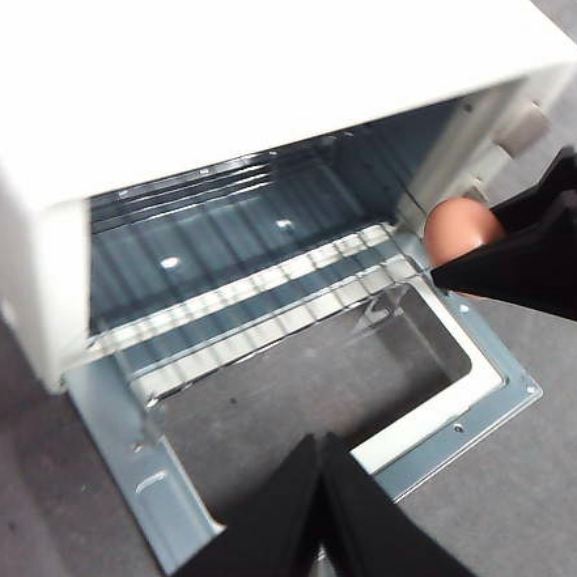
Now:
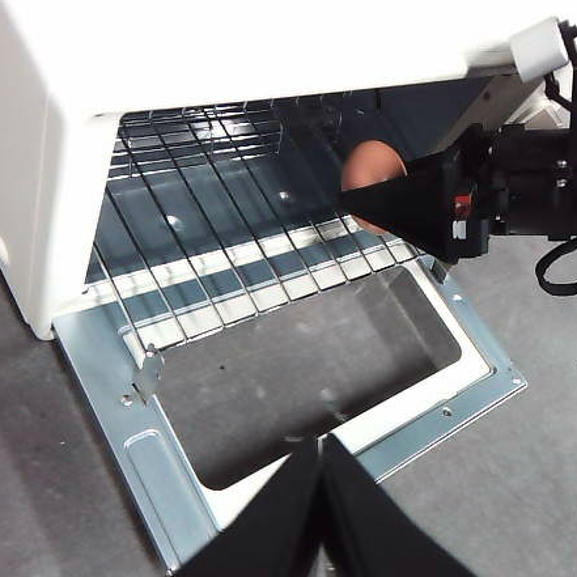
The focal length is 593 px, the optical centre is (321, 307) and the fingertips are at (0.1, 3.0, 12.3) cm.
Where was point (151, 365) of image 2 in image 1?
[154, 412]
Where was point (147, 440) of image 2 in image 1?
[157, 484]
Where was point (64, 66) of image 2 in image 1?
[26, 161]
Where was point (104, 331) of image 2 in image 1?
[112, 380]
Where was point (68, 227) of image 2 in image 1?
[59, 293]
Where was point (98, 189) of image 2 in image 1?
[81, 259]
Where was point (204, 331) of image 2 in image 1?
[208, 371]
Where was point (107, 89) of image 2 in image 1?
[68, 175]
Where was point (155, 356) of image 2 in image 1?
[157, 405]
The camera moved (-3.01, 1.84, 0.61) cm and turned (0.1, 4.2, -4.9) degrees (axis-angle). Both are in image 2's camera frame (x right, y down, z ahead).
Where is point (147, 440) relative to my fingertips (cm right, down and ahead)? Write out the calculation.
Match in image 1: (157, 484)
Lens distortion: small
Corrected for the turn = (157, 484) rotated by (-0.1, -4.2, 4.9) degrees = (94, 473)
Parallax in x = 94 − 147 = -53 px
Pixels from centre = 94 − 321 = -227 px
Depth = (focal length × move right − pixels from centre × move ahead) ÷ parallax = (593 × (-3.01) − (-227) × 0.61) ÷ (-53) = (-1784.93 − (-138.47)) ÷ (-53) = -1646.46 ÷ (-53) = 31.1 cm
Right of the camera = (x − centre x) × depth ÷ focal length = (147 − 321) × 31.1 ÷ 593 = -9.1 cm
Down from the camera = (y − centre y) × depth ÷ focal length = (440 − 307) × 31.1 ÷ 593 = 7.0 cm
From the fingertips = (right, down, depth) − fingertips = (-9.1, 7.0, 31.1) − (0.1, 3.0, 12.3) = (-9.2, 4.0, 18.8) cm
If I closed now, would that point be between the fingertips? no
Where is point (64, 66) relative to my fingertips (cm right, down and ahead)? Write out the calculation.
Match in image 1: (26, 161)
Lens distortion: small
Corrected for the turn = (26, 161) rotated by (-0.1, -4.2, 4.9) degrees = (-16, 129)
Parallax in x = -16 − 64 = -80 px
Pixels from centre = -16 − 321 = -337 px
Depth = (focal length × move right − pixels from centre × move ahead) ÷ parallax = (593 × (-3.01) − (-337) × 0.61) ÷ (-80) = (-1784.93 − (-205.57)) ÷ (-80) = -1579.36 ÷ (-80) = 19.7 cm
Right of the camera = (x − centre x) × depth ÷ focal length = (64 − 321) × 19.7 ÷ 593 = -8.5 cm
Down from the camera = (y − centre y) × depth ÷ focal length = (66 − 307) × 19.7 ÷ 593 = -8.0 cm
From the fingertips = (right, down, depth) − fingertips = (-8.5, -8.0, 19.7) − (0.1, 3.0, 12.3) = (-8.6, -11.0, 7.4) cm
If I closed now, would that point be between the fingertips? no
